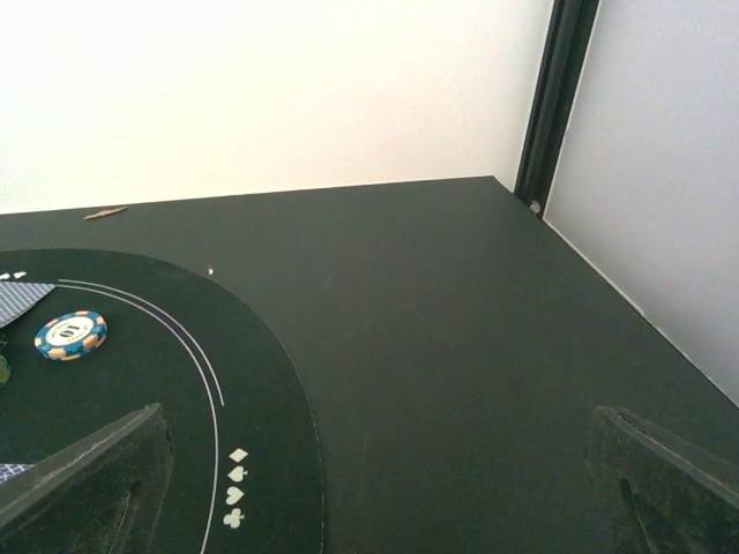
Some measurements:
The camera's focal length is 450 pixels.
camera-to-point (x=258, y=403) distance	25.9 centimeters
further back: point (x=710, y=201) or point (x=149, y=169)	point (x=149, y=169)
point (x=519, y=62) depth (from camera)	47.0 centimeters
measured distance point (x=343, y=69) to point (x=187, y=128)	16.5 centimeters
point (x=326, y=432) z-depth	24.4 centimeters
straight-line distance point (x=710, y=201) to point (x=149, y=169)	49.2 centimeters
